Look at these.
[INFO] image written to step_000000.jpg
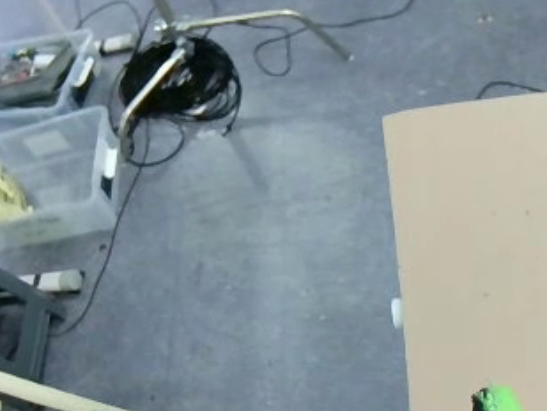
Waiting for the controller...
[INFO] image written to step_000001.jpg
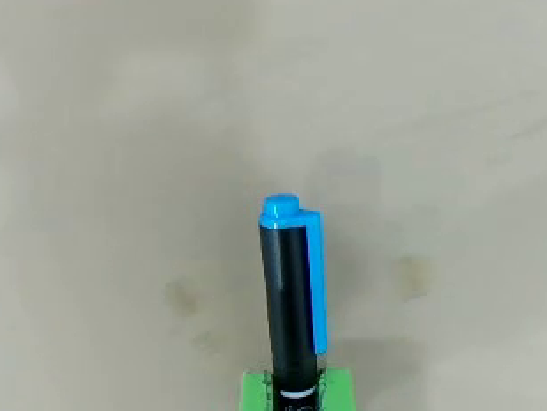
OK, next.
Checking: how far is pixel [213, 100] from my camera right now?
approximately 0.15 m
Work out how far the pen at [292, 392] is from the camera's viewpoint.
approximately 0.13 m
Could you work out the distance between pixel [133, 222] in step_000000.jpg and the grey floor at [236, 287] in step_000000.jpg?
approximately 0.40 m
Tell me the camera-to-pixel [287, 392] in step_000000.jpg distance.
approximately 1.43 m
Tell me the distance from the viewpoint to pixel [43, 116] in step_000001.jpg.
approximately 0.14 m
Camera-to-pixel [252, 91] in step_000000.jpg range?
approximately 1.96 m
